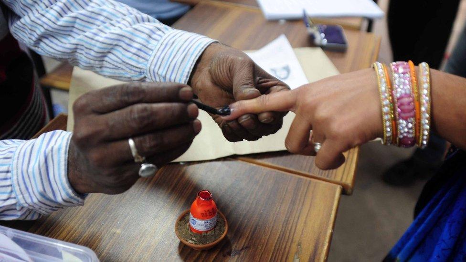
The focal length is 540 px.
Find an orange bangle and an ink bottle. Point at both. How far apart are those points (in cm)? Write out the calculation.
Orange bangle: at (416, 100), depth ≈ 43.7 cm
Ink bottle: at (203, 213), depth ≈ 44.6 cm
Difference across the image ≈ 19.7 cm
Depth difference = 44.6 − 43.7 = 0.9 cm
Distance = √(difference across the image² + depth difference²) = √(19.7² + 0.9²) = 19.7 cm
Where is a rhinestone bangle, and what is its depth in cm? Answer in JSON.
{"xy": [424, 104], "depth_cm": 43.5}
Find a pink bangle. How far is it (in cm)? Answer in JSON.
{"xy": [403, 103], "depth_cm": 43.6}
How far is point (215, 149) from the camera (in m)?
0.569
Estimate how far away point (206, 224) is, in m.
0.451
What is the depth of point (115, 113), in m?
0.395
